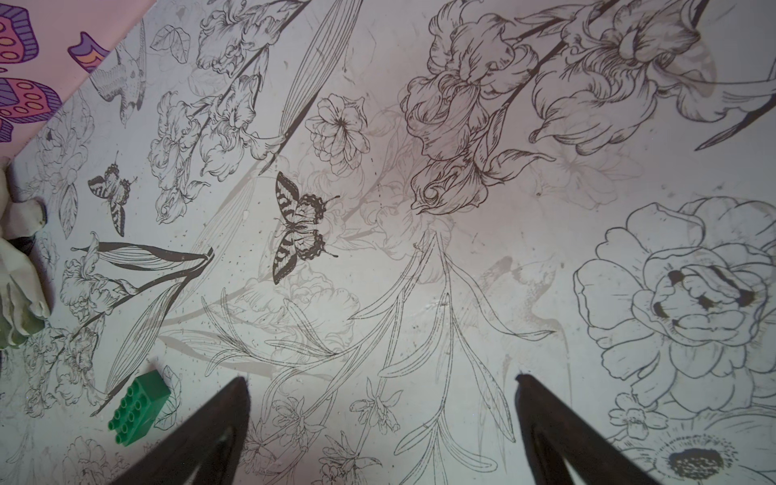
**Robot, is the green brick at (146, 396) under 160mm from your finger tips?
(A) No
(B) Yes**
(A) No

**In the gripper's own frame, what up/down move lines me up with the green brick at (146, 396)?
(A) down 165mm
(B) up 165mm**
(A) down 165mm

